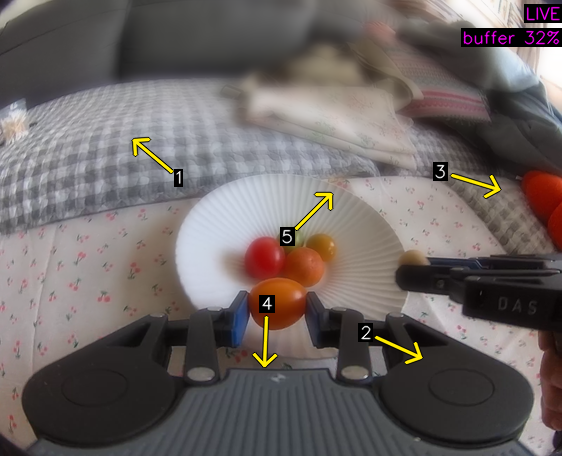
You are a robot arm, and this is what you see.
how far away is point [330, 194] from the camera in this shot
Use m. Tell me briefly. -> Roughly 0.299 m.
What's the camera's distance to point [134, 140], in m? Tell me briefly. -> The depth is 0.299 m.
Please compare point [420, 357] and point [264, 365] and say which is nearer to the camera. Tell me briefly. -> Point [420, 357] is closest.
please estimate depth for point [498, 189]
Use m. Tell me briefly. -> 0.349 m or so.
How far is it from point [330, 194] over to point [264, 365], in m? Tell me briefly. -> 0.201 m or so.
